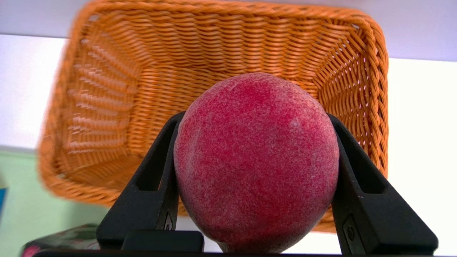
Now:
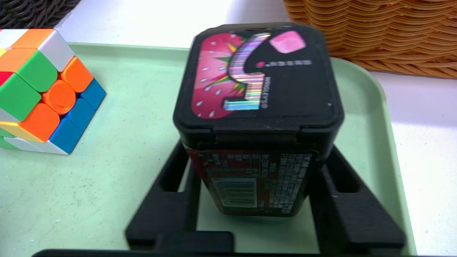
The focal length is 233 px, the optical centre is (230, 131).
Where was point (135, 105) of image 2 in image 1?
[21, 191]
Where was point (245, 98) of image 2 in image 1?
out of view
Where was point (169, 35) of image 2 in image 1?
[39, 115]
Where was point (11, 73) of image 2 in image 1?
out of view
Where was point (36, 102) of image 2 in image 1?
out of view
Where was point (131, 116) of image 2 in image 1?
[20, 200]
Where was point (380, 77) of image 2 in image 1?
hidden
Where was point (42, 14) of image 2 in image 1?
out of view
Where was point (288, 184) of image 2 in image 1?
out of view
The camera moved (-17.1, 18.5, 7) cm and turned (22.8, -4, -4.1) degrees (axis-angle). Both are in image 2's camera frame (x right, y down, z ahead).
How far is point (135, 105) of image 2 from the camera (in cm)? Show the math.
Same point in image 1: (21, 191)
Lens distortion: small
With the camera's turn undone = (21, 191) rotated by (-22.8, 4, 4.1) degrees = (6, 281)
Disparity in y = 281 - 105 = 176 px
Pixels from centre = 281 - 131 = 150 px
Depth = (focal length * move down - pixels from centre * move ahead) / disparity = (233 * 18.5 - 150 * 7) / 176 = (4310.5 - 1050) / 176 = 3260.5 / 176 = 18.5 cm
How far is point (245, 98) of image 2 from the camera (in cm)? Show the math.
Same point in image 1: out of view, so can't triangulate
Depth ≈ 6.8 cm
